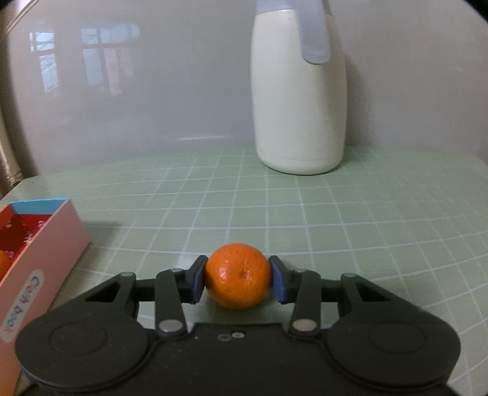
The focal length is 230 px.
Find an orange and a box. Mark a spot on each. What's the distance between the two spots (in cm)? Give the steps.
Orange: pixel (238, 271), depth ≈ 11.5 cm
Box: pixel (49, 228), depth ≈ 15.4 cm
Offset across the image ≈ 17.6 cm
Depth offset = 15.4 − 11.5 = 3.9 cm
Total distance = √(offset across the image² + depth offset²) = √(17.6² + 3.9²) = 18.0 cm
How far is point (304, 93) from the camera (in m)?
0.22
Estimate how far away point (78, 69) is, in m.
0.33
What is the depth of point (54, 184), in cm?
37.8
